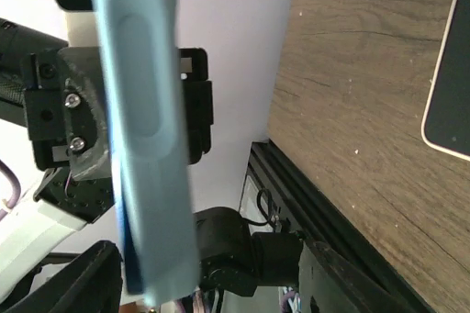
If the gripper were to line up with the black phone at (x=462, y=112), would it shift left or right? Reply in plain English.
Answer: Right, judging by the image.
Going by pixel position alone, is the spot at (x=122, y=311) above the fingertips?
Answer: No.
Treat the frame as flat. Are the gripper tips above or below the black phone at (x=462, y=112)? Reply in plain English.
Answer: In the frame, the gripper tips are below the black phone at (x=462, y=112).
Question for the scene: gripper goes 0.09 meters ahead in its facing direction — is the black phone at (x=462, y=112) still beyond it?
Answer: yes
